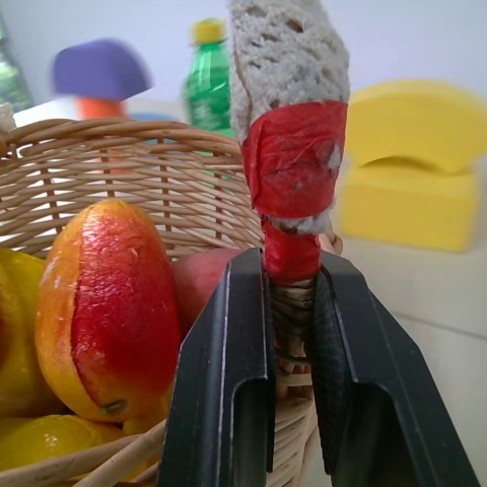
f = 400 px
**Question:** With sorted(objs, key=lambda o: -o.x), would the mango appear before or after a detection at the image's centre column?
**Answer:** after

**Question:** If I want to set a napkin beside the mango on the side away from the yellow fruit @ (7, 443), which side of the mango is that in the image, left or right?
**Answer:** right

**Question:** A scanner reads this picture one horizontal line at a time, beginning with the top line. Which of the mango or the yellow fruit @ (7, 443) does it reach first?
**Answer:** the mango

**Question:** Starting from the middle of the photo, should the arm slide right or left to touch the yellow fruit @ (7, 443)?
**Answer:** left

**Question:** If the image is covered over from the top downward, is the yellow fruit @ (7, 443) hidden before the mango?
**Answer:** no

